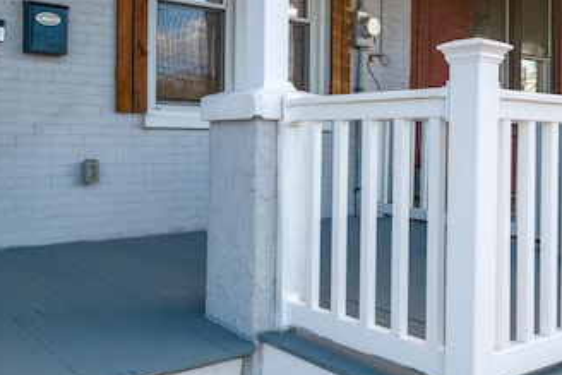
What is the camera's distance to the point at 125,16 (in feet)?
11.8

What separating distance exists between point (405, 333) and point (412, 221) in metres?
2.81

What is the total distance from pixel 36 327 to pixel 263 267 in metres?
0.83

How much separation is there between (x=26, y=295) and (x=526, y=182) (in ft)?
6.44

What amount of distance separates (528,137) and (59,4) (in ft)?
8.62

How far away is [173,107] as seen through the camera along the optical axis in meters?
3.98

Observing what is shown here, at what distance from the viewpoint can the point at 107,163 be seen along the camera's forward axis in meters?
3.64

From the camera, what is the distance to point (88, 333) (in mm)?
2205

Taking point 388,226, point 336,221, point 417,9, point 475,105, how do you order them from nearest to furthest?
point 475,105, point 336,221, point 388,226, point 417,9

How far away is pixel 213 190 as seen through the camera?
239cm

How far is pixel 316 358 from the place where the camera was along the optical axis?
2030 millimetres

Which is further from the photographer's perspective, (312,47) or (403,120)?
(312,47)

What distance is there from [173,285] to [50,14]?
1.63m

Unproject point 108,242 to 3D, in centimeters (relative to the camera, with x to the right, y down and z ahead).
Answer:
(-101, 32, 365)

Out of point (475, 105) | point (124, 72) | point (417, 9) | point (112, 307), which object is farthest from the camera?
point (417, 9)

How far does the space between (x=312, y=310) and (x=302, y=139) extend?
584 millimetres

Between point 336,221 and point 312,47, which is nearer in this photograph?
point 336,221

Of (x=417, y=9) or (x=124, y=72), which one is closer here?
(x=124, y=72)

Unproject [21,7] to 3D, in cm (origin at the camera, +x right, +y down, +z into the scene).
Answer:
(-140, -97, 323)

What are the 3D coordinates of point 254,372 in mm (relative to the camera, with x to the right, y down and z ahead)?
(-95, 624, 2201)

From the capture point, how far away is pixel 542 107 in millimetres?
1821

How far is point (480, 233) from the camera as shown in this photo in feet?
5.38

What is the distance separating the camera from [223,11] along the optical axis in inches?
164
